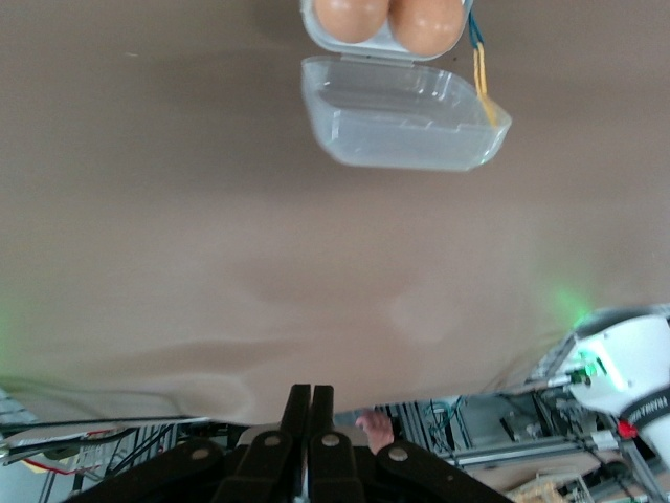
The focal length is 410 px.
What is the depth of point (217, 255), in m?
0.413
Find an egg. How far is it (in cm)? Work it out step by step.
Location: (352, 21)
Endpoints: (319, 21), (384, 21)
Span in pixels = 384 − 319 = 65 px
True span ≈ 3.7 cm
Depth = focal length × true span ÷ span in pixels = 410 × 3.7 ÷ 65 = 23.3 cm
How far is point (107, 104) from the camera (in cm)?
28.5
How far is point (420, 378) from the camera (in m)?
0.722
